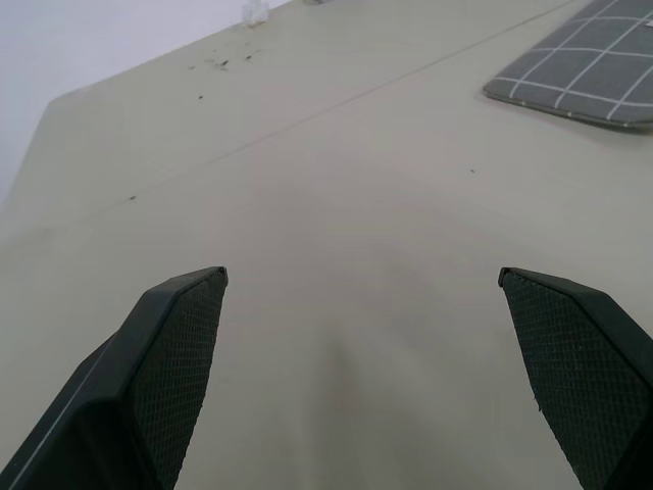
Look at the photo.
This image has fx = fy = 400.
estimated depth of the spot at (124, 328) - 2.6 inches.
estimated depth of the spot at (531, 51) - 12.2 inches.
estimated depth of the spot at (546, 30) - 13.8 inches.
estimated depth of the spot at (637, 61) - 9.8 inches.
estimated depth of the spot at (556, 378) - 3.1 inches.
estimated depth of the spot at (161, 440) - 2.5 inches.
